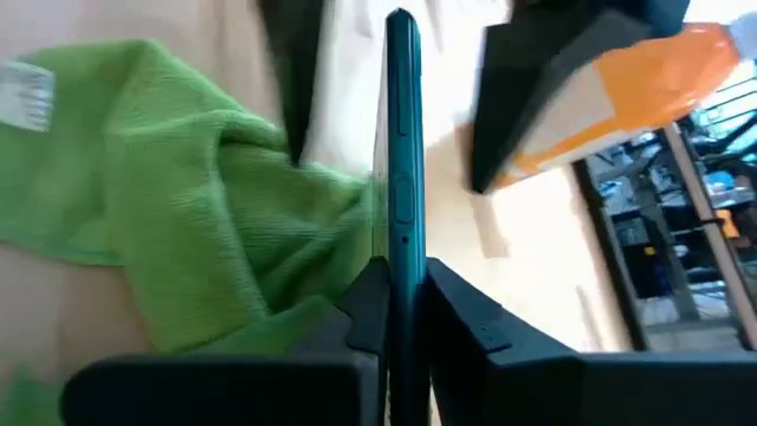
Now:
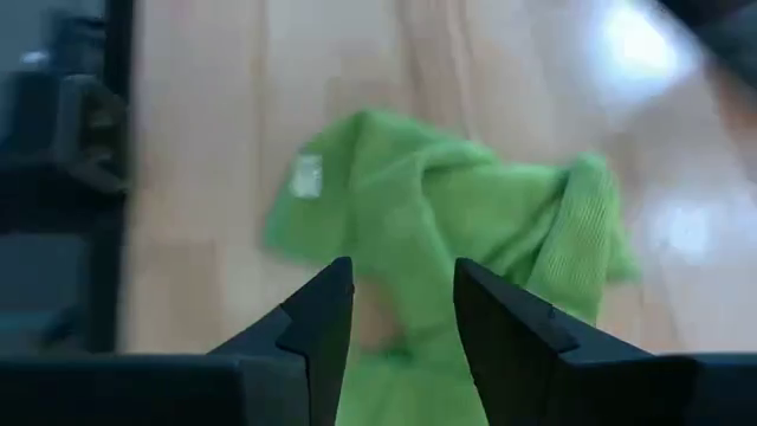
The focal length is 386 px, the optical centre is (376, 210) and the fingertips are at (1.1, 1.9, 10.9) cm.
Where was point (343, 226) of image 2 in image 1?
[78, 184]
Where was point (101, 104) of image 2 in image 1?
out of view
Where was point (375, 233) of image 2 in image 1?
[138, 204]
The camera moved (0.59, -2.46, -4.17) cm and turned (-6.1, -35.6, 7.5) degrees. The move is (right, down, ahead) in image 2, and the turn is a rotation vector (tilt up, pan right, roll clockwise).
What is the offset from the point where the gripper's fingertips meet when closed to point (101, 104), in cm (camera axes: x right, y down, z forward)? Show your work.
Match in image 1: out of view, so can't triangulate
Estimated depth ≈ 17.8 cm
Right of the camera ≈ -12.9 cm
Down from the camera ≈ -5.0 cm
Offset = (right, down, depth) − fingertips = (-12.9, -5.0, 17.8) − (1.1, 1.9, 10.9) = (-14.0, -6.9, 6.9) cm
If I closed now, would that point be between the fingertips? no
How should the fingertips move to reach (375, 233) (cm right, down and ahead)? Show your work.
Match in image 1: (138, 204)
Lens distortion: small
Without the rotation = (138, 204) rotated by (6.1, 35.6, -7.5) degrees = (400, 178)
Parallax in y = 178 − 233 = -55 px
Pixels from centre = 178 − 210 = -32 px
Depth = (focal length × move down − pixels from centre × move ahead) / parallax = (386 × (-2.46) − (-32) × (-4.17)) / (-55) = (-949.56 − 133.44) / (-55) = -1083 / (-55) = 19.7 cm
Right of the camera = (x − centre x) × depth / focal length = (375 − 376) × 19.7 / 386 = -0.1 cm
Down from the camera = (y − centre y) × depth / focal length = (233 − 210) × 19.7 / 386 = 1.2 cm
Offset = (right, down, depth) − fingertips = (-0.1, 1.2, 19.7) − (1.1, 1.9, 10.9) = (-1.2, -0.7, 8.8) cm
If I closed now, would that point be between the fingertips? no
